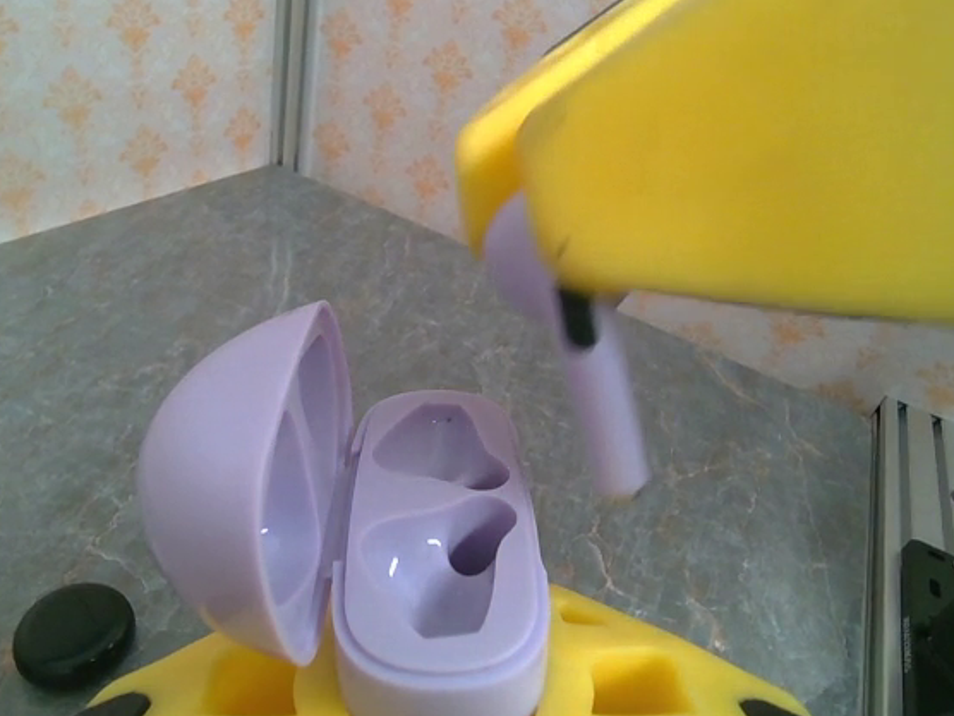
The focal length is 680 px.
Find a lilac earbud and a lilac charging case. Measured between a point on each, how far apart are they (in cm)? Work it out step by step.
Lilac earbud: pixel (584, 327), depth ≈ 6.3 cm
Lilac charging case: pixel (282, 515), depth ≈ 6.4 cm
Offset across the image ≈ 3.4 cm
Depth offset = 6.4 - 6.3 = 0.1 cm
Total distance = sqrt(offset across the image^2 + depth offset^2) = sqrt(3.4^2 + 0.1^2) = 3.4 cm
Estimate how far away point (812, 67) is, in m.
0.047
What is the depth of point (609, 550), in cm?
41.9
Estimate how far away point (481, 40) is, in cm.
69.0
